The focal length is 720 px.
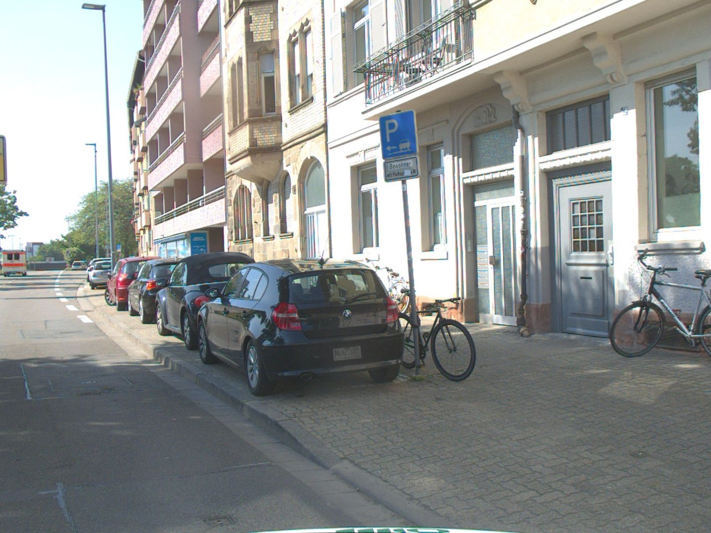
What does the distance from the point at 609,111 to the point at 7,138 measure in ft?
106

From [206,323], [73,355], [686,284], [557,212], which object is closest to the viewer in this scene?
[686,284]

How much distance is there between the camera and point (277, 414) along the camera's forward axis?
6927 millimetres

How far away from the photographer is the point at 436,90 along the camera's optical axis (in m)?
12.3

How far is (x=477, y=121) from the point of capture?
12.8 metres

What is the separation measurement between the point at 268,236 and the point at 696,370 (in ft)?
57.2

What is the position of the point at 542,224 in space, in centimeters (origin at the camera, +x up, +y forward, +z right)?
(62, 1133, 296)

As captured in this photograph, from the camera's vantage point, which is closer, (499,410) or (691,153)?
(499,410)

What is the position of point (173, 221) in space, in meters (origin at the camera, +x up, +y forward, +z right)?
(2.46, 41.46, -10.53)

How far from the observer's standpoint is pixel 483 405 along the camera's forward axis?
23.0ft

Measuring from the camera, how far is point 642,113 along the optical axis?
9473 mm

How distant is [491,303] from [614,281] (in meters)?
3.03

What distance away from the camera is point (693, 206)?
911 centimetres

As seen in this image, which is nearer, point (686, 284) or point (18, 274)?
point (686, 284)

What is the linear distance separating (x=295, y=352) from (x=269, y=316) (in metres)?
0.44

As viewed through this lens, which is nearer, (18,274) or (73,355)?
(73,355)

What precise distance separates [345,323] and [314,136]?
12.5 m

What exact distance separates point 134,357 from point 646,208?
842cm

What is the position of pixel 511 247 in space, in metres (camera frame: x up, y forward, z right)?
(0.32, 12.63, 2.75)

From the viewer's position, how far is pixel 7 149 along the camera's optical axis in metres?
34.6

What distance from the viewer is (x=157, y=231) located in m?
48.4

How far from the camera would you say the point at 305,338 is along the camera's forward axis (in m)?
7.35

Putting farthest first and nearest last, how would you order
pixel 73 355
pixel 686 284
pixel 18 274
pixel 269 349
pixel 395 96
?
pixel 18 274 → pixel 395 96 → pixel 73 355 → pixel 686 284 → pixel 269 349
